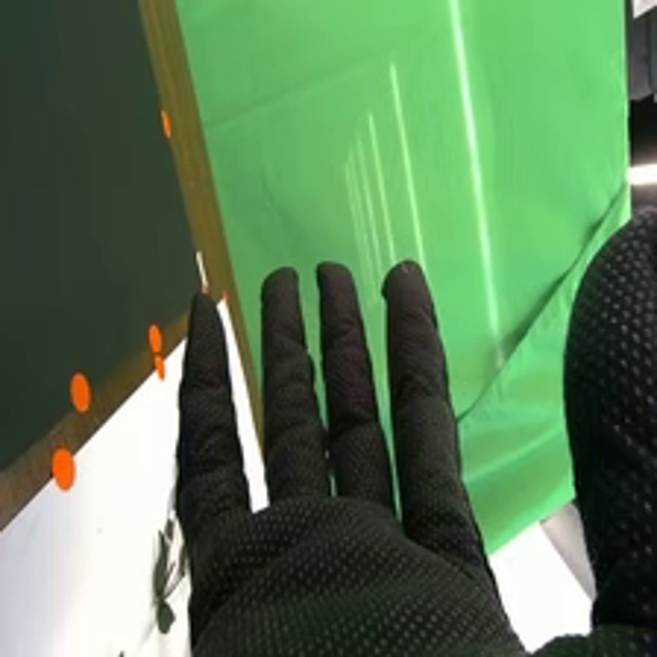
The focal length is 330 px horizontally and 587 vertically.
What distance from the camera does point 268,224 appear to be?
0.58 meters

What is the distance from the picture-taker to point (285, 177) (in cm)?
56.4

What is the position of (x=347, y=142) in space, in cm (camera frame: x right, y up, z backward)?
(2.7, 17.5, -56.0)

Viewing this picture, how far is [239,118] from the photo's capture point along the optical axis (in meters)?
0.55

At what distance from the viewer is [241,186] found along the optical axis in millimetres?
563

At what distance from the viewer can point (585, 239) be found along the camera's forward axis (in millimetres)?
596

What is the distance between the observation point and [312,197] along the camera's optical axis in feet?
1.88

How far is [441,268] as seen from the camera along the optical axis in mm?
601

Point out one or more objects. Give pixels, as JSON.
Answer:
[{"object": "sprig", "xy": [165, 573]}]

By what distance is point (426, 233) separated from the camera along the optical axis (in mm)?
590

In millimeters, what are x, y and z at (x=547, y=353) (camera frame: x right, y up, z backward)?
(419, -30, -641)
